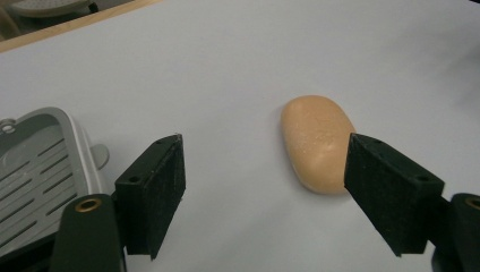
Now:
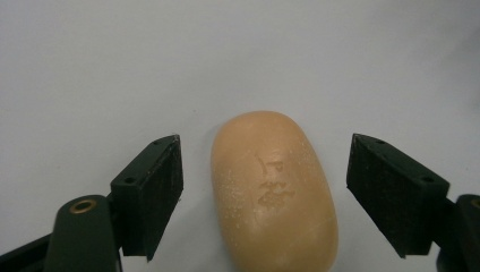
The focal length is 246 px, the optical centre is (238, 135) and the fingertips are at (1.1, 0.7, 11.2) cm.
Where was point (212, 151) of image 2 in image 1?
[279, 126]
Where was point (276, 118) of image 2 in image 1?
[323, 99]
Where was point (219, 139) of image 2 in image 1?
[283, 117]
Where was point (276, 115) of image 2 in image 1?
[322, 98]
